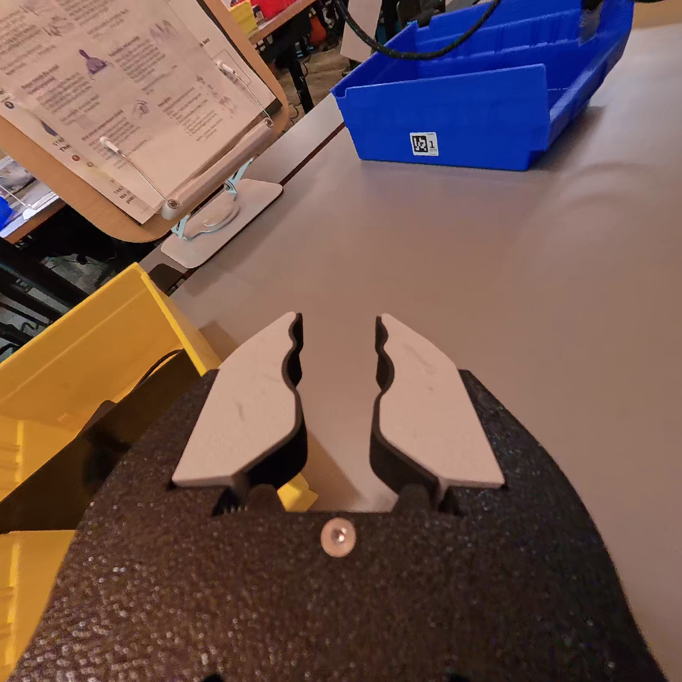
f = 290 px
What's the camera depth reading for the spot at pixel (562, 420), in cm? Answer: Its depth is about 19 centimetres.
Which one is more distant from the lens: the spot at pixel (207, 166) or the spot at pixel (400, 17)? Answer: Farther: the spot at pixel (400, 17)
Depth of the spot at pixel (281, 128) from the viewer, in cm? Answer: Looks like 45 centimetres.
